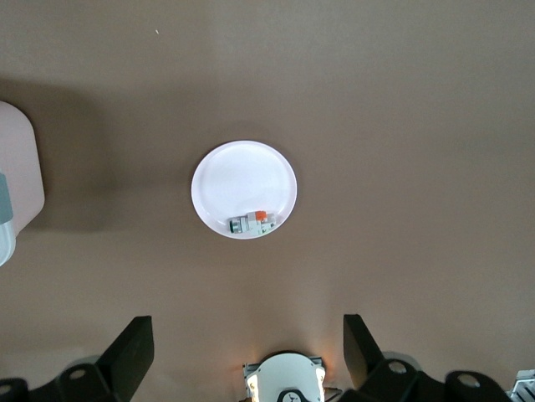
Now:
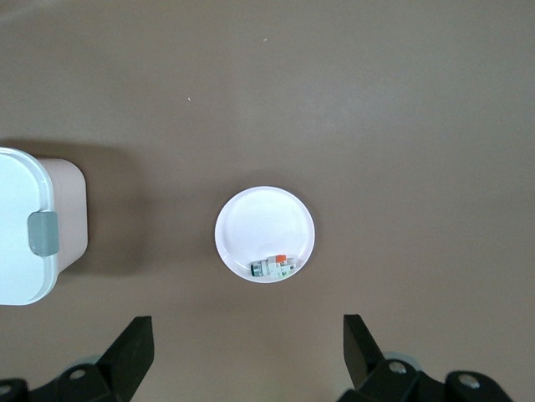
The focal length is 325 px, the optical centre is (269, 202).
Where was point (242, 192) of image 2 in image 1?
[221, 146]
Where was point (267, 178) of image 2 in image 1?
[248, 131]
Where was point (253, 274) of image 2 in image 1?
[232, 230]
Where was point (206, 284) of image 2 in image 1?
[182, 239]
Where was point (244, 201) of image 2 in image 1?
[223, 156]
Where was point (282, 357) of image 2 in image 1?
[258, 304]
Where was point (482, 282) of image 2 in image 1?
[448, 236]
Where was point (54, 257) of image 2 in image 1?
[9, 224]
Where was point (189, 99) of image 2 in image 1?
[157, 31]
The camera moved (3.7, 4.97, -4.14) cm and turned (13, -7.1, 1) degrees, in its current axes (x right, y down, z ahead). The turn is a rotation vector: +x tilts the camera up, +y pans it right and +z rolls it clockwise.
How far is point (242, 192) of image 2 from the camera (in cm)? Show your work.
In image 1: (221, 146)
Lens distortion: small
With the camera's turn undone = (221, 146) rotated by (-13, 7.1, -1) degrees = (262, 221)
Disparity in y = 221 − 192 = 29 px
Pixels from centre = 221 − 202 = 19 px
Depth = (focal length × move down − pixels from centre × move ahead) / disparity = (325 × 4.97 − 19 × (-4.14)) / 29 = (1615.25 − (-78.66)) / 29 = 1693.91 / 29 = 58.4 cm
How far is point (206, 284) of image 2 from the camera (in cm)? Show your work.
In image 1: (182, 239)
Lens distortion: small
With the camera's turn undone = (182, 239) rotated by (-13, 7.1, -1) degrees = (222, 316)
Disparity in y = 316 − 284 = 32 px
Pixels from centre = 316 − 202 = 114 px
Depth = (focal length × move down − pixels from centre × move ahead) / disparity = (325 × 4.97 − 114 × (-4.14)) / 32 = (1615.25 − (-471.96)) / 32 = 2087.21 / 32 = 65.2 cm
